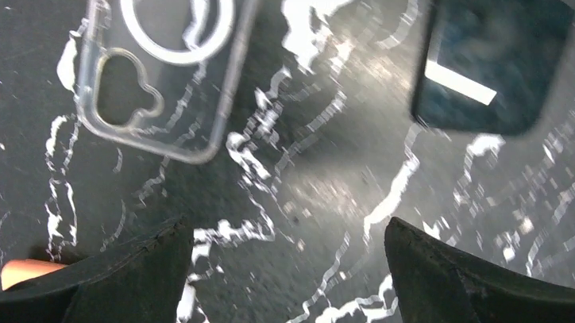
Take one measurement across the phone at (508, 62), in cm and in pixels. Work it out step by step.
Real size: about 7.0 cm
Opposite edges: (426, 45), (553, 72)
Apparent size = sqrt((553 - 426)^2 + (72 - 45)^2) = 130 px
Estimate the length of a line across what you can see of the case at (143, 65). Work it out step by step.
Real size: about 8.4 cm
Opposite edges: (81, 58), (238, 78)
Apparent size = sqrt((238 - 81)^2 + (78 - 58)^2) = 158 px
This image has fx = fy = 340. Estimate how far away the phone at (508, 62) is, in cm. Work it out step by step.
Distance = focal length * real size / apparent size = 340 * 7.0 / 130 = 18.3 cm
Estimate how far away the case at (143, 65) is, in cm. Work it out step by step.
Distance = focal length * real size / apparent size = 340 * 8.4 / 158 = 18.1 cm
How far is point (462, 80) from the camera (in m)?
0.181
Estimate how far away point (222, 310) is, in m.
0.241
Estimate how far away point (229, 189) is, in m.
0.209
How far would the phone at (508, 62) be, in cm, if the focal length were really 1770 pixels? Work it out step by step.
Distance = focal length * real size / apparent size = 1770 * 7.0 / 130 = 95.3 cm
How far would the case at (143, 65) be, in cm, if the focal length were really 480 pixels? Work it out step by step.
Distance = focal length * real size / apparent size = 480 * 8.4 / 158 = 25.5 cm
